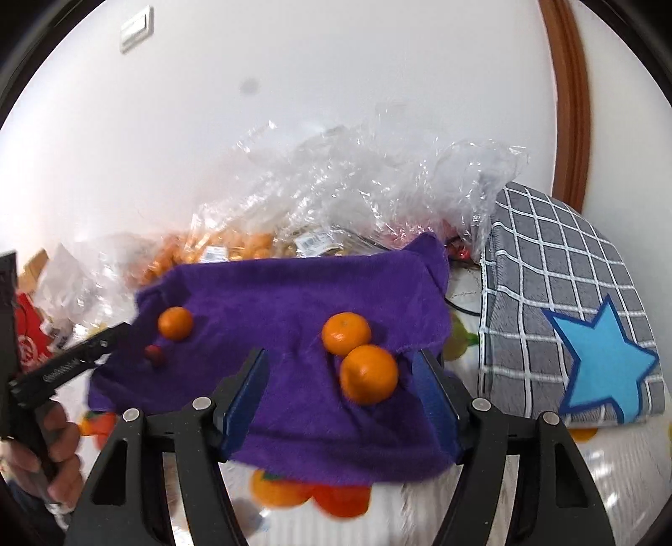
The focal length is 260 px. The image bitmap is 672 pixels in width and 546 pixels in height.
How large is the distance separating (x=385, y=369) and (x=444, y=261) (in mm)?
145

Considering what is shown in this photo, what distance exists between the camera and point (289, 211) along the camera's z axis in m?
0.36

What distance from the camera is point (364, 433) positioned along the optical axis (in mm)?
156

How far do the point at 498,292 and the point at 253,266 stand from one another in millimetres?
271

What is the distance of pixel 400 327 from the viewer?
9.08 inches

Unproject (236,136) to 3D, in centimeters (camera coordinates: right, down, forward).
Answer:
(-17.4, -24.8, 35.3)

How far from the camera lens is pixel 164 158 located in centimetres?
36.0

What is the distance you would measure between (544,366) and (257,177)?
0.43 metres

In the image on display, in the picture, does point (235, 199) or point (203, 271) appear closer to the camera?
point (203, 271)

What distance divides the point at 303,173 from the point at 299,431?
32.5cm

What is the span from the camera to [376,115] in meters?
0.21

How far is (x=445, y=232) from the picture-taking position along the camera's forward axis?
277mm

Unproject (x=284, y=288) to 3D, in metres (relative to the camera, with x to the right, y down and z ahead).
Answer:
(-0.066, 0.004, 0.300)

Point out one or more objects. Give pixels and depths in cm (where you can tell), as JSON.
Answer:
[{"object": "red fruit", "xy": [155, 355], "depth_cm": 21.2}, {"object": "purple towel", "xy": [294, 302], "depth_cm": 28.4}, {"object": "mandarin", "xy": [368, 380], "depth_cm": 16.2}, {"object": "blue star", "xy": [606, 364]}]

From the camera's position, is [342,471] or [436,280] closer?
[342,471]

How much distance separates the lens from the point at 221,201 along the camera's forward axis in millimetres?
372

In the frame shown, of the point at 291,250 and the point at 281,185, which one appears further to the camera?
the point at 281,185

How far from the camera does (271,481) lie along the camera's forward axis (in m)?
0.14
